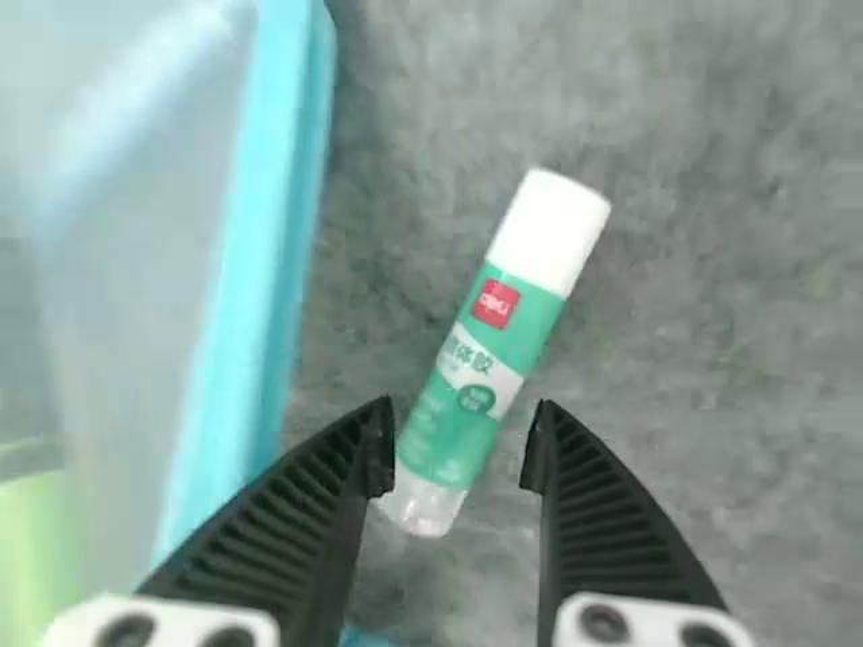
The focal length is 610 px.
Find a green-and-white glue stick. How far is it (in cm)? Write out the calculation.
Position in the image: (499, 345)
Edges: (400, 528), (574, 180)
Span in the image = √((574 - 400)² + (528 - 180)²) = 389 px
Real span ≈ 8.5 cm
Distance = focal length · real span / span in the image = 610 · 8.5 / 389 = 13.3 cm
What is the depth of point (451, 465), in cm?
13.3
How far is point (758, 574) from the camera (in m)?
0.145
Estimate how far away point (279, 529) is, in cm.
9.2
